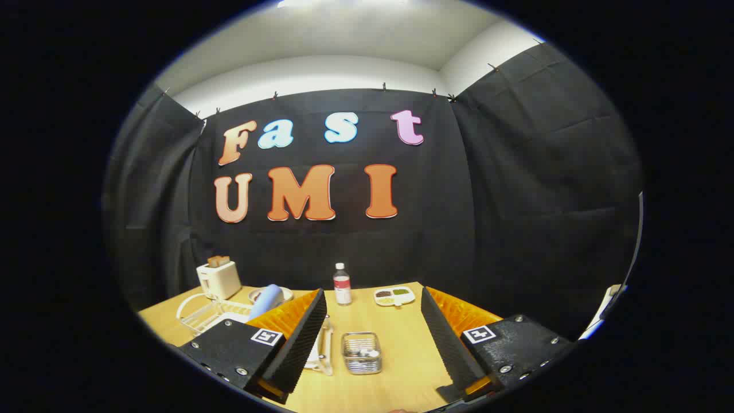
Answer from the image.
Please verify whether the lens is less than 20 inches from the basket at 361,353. yes
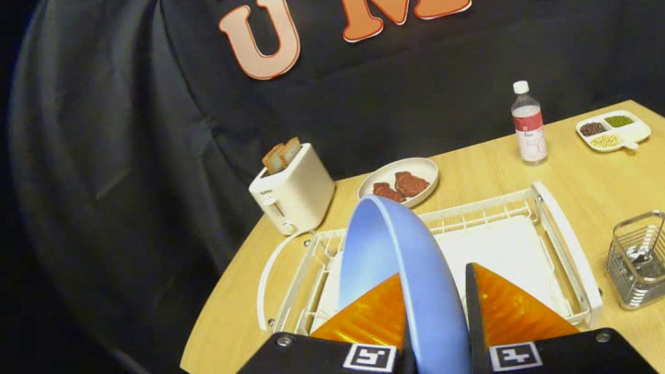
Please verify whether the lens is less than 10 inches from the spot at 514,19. no
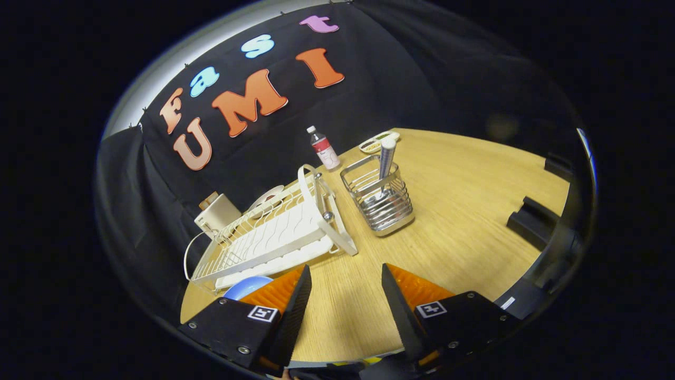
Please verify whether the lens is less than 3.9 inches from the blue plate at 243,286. no
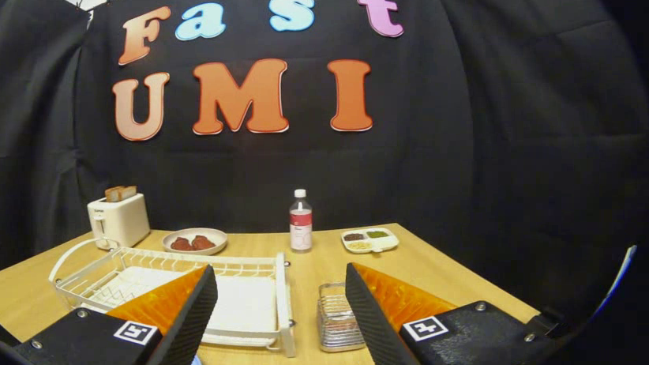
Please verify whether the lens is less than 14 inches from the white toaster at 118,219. no
